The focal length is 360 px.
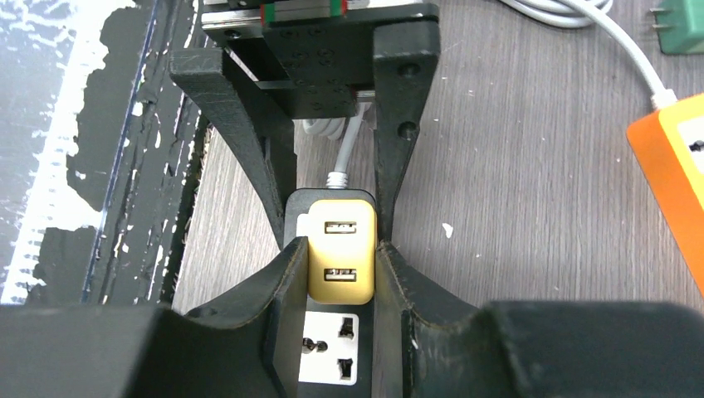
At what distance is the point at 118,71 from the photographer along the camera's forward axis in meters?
0.297

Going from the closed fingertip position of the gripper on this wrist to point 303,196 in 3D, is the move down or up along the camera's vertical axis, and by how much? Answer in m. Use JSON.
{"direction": "up", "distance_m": 0.022}

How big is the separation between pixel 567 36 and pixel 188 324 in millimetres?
328

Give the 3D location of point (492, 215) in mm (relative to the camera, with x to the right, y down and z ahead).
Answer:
(103, 8, 255)

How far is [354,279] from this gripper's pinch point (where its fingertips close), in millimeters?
19

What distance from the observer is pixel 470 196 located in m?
0.259

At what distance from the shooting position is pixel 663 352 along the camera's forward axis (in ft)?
0.101

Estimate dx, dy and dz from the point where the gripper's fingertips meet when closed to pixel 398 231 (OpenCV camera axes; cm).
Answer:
(3.9, 0.2, 11.0)

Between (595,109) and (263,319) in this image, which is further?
(595,109)

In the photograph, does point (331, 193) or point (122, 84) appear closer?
point (331, 193)

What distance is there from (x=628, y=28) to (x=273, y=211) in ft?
0.973

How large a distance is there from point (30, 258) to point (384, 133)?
11.81 inches

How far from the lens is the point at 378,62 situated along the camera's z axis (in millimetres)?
118

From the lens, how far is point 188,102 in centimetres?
29.1

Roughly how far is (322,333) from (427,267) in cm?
10.4

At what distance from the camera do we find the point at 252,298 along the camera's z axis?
0.083m

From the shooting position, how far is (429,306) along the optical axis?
78 millimetres

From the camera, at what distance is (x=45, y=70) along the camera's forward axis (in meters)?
0.303

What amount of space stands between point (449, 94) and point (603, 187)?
0.419 feet

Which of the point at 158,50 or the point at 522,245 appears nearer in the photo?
the point at 522,245

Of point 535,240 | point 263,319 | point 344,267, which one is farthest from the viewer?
point 535,240

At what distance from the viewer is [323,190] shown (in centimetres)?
18.3

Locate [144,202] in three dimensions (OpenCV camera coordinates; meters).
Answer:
(-0.158, -0.001, 0.279)

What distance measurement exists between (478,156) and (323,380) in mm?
185

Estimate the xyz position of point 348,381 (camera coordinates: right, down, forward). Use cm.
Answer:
(0.0, 8.6, 17.2)

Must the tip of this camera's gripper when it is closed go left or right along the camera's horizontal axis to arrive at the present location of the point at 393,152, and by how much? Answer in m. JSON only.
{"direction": "right", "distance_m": 0.023}

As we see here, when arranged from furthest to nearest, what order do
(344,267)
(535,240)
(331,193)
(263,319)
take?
(535,240)
(331,193)
(344,267)
(263,319)
